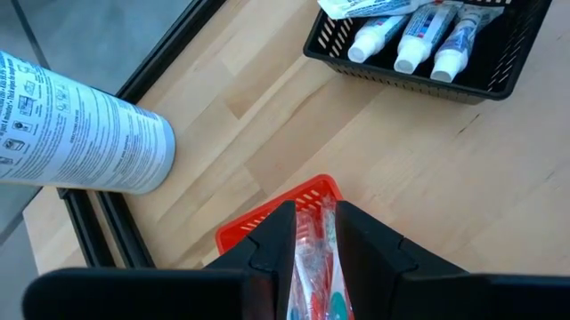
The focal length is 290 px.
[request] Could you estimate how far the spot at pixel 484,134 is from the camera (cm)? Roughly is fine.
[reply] 23 cm.
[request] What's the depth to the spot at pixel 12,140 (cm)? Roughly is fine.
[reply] 22 cm.
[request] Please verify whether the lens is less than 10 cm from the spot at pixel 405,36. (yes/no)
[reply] No.
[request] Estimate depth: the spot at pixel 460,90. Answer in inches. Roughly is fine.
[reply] 8 in.
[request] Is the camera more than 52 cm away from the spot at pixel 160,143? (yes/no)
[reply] No.
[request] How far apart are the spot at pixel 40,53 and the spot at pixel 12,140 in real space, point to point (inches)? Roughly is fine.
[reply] 110 in.
